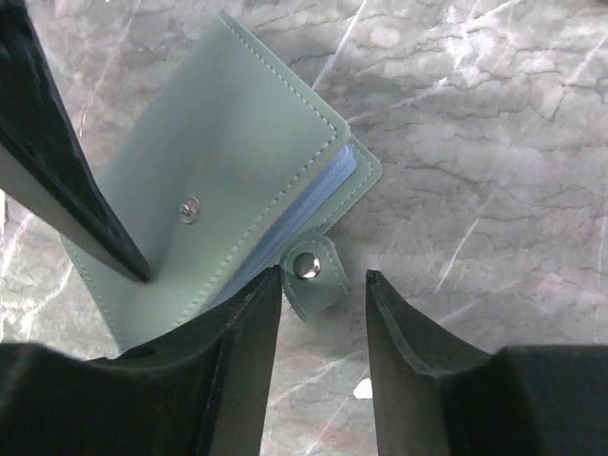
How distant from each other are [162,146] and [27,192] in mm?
48

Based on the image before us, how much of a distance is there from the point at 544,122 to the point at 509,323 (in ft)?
0.239

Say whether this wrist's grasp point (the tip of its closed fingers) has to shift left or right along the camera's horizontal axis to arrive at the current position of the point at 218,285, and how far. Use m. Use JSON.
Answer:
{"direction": "left", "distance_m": 0.031}

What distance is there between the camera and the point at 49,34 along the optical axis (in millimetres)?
174

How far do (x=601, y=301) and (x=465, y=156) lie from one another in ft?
0.234

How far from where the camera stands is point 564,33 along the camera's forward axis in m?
0.129

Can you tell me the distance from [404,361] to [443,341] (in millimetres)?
17

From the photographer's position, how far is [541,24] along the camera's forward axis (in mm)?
130

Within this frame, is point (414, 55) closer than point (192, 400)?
No

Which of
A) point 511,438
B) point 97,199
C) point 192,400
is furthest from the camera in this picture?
point 97,199

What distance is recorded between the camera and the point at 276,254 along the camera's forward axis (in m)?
0.143

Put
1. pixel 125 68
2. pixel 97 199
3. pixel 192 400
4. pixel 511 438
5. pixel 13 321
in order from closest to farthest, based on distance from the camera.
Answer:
pixel 511 438 < pixel 192 400 < pixel 97 199 < pixel 125 68 < pixel 13 321

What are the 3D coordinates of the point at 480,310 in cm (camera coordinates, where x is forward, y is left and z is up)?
(14.8, -6.6, -3.1)

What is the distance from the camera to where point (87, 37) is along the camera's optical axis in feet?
0.557

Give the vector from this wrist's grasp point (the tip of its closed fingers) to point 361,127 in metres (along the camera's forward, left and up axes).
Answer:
(0.000, -0.015, 0.055)

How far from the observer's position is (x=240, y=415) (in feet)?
0.300

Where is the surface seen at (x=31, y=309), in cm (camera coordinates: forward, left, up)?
(19.7, 12.3, -3.7)

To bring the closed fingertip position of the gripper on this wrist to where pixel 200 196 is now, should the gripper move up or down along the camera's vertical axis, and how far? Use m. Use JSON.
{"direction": "up", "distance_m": 0.028}

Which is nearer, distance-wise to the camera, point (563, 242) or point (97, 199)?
point (97, 199)

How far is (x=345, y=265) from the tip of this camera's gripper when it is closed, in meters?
0.014

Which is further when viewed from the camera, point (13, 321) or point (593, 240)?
point (13, 321)

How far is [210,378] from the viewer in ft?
0.232

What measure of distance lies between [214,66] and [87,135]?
74mm

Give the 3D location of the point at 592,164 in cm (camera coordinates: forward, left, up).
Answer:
(13.2, -9.9, 2.2)

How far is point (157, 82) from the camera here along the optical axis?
0.166 m

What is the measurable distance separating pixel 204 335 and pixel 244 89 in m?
0.075

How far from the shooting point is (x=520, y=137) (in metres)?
0.137
